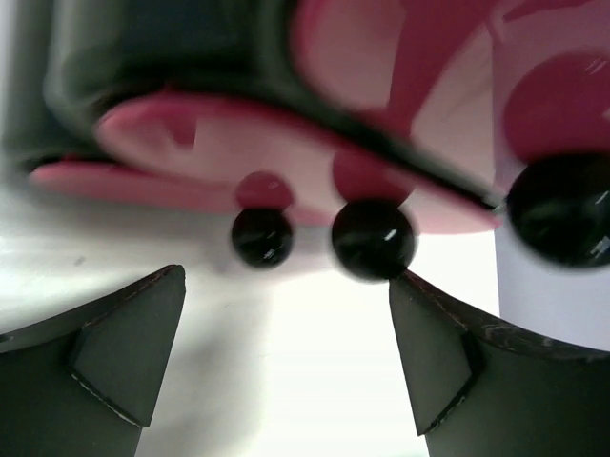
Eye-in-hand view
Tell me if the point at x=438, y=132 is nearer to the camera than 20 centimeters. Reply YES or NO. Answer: YES
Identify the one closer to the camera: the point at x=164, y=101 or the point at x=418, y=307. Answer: the point at x=164, y=101
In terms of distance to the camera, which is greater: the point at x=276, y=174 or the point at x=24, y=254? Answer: the point at x=24, y=254
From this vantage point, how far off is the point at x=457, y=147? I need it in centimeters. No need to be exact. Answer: 9 centimeters
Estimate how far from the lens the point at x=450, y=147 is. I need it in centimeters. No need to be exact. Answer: 9 centimeters
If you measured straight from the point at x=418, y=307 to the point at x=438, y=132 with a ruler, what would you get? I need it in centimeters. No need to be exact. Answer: 6 centimeters
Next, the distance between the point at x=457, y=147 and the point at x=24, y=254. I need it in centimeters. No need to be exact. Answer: 15 centimeters
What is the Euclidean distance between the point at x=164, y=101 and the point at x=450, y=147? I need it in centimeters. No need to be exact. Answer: 6 centimeters
